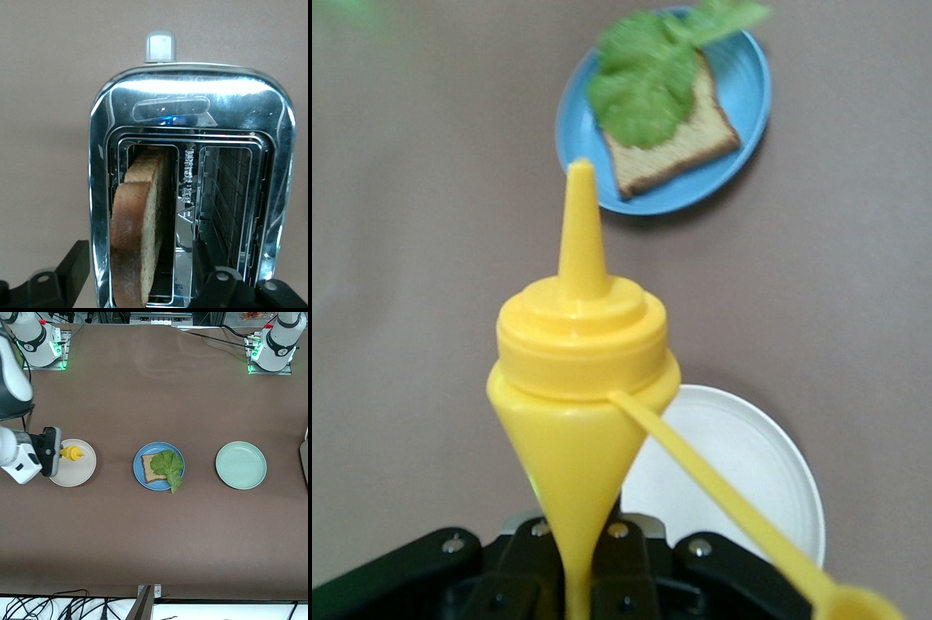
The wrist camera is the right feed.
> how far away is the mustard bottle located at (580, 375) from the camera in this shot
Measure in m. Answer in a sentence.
Seen from the camera, the mustard bottle located at (580, 375) lies at a depth of 0.096 metres.
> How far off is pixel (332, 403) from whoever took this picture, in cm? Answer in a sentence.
The camera sees pixel (332, 403) at a depth of 57.2 centimetres.
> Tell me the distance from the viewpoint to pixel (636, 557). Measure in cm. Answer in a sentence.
The depth of pixel (636, 557) is 10.7 centimetres.
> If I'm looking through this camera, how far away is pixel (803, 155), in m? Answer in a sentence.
The distance between the lens and pixel (803, 155) is 0.409 metres.
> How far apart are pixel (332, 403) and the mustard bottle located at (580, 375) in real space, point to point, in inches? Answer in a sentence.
The direct distance between pixel (332, 403) and the mustard bottle located at (580, 375) works out to 23.0 inches.
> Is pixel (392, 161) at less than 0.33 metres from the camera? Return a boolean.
false
